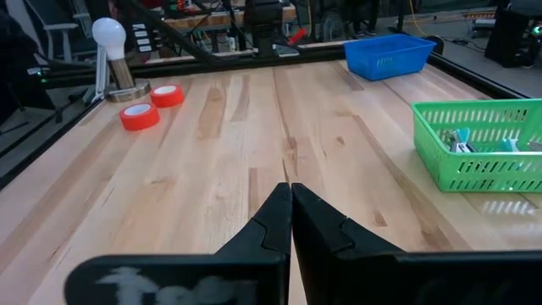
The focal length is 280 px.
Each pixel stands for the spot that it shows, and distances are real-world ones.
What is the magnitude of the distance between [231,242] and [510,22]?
3.946 m

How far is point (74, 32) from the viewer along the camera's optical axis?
2.362m

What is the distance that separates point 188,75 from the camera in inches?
26.25

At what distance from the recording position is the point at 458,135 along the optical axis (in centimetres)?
32.4

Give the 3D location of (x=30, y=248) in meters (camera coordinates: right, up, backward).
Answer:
(-0.231, -0.093, -0.265)

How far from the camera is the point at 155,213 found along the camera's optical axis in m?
0.293

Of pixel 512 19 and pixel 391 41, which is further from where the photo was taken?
pixel 512 19

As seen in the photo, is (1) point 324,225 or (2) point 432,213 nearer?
(1) point 324,225

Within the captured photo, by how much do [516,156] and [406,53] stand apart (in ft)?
1.147

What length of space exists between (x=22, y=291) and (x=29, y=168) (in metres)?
0.220

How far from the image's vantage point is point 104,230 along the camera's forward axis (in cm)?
27.7

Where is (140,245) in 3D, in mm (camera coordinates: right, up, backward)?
(-121, -88, -259)

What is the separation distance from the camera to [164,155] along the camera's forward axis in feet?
1.263

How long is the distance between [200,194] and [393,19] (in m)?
5.056

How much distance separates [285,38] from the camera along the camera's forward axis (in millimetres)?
711

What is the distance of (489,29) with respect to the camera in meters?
3.609

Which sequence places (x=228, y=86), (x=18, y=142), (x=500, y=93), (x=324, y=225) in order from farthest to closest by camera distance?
(x=18, y=142), (x=228, y=86), (x=500, y=93), (x=324, y=225)
